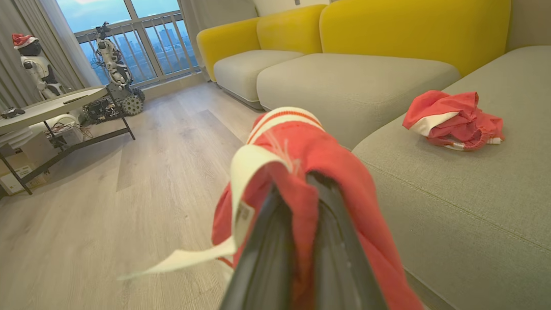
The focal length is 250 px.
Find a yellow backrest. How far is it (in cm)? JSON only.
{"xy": [439, 21], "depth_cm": 113.1}
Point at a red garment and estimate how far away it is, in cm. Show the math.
Pixel: (445, 117)
Edges: (404, 118), (502, 122)
Span in pixels = √((502 - 404)² + (122 - 118)²) = 98 px
Actual span ≈ 19.4 cm
Depth = focal length × actual span / span in pixels = 250 × 19.4 / 98 = 49.5 cm
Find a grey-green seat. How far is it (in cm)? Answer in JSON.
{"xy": [511, 214], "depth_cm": 37.9}
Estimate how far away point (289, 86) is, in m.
1.38
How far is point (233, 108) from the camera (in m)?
2.24
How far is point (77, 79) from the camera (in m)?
2.79
